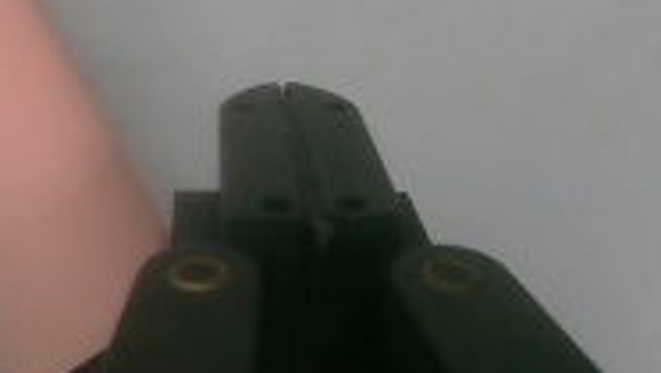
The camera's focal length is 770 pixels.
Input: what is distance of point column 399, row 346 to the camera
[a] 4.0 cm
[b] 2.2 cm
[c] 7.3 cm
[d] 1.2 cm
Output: c
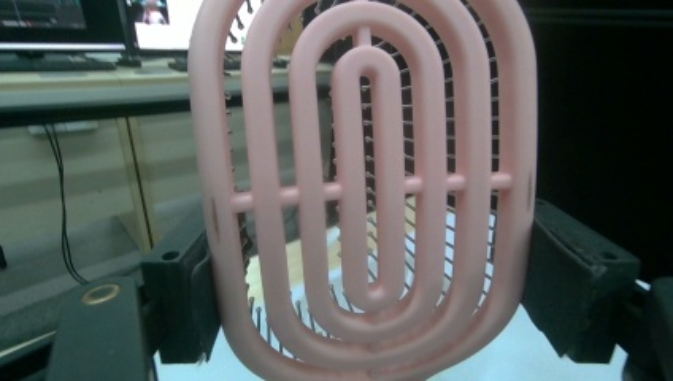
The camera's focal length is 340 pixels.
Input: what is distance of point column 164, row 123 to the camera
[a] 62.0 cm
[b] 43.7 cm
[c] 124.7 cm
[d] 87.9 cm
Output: c
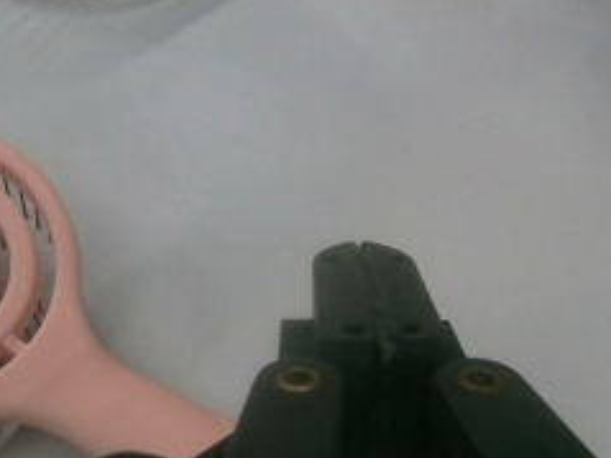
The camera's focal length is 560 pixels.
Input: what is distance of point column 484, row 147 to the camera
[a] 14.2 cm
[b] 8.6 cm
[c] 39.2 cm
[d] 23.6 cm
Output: d
